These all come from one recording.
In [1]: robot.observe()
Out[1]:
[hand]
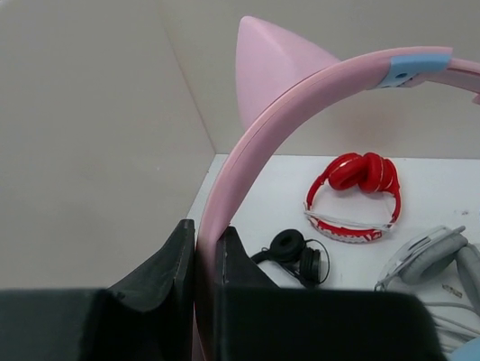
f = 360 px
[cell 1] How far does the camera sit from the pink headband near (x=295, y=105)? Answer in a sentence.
It's roughly 124 millimeters from the lens.

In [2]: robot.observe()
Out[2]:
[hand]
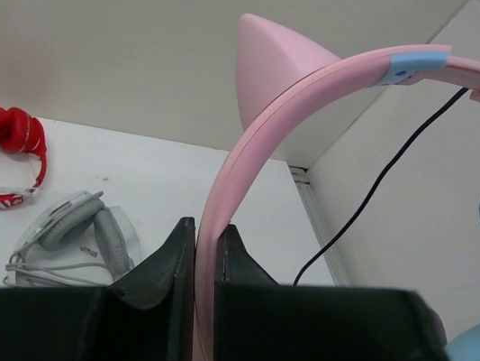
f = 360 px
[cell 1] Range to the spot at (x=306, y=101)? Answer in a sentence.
It's about 125 millimeters away.

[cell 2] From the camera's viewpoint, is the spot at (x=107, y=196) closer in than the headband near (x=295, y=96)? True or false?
False.

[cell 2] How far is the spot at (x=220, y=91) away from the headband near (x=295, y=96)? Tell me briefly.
677 millimeters or so.

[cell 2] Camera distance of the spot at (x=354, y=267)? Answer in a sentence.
It's about 914 millimeters away.

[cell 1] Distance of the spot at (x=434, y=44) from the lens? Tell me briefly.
607 millimeters or so.

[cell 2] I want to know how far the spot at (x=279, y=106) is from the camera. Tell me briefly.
124 millimeters from the camera.

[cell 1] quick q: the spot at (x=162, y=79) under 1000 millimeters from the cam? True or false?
True.

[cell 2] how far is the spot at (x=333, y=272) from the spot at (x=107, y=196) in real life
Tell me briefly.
Close to 565 millimeters.

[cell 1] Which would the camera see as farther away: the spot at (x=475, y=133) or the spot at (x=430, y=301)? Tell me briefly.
Farther: the spot at (x=475, y=133)

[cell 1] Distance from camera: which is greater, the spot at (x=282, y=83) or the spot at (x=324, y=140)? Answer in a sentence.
The spot at (x=324, y=140) is more distant.

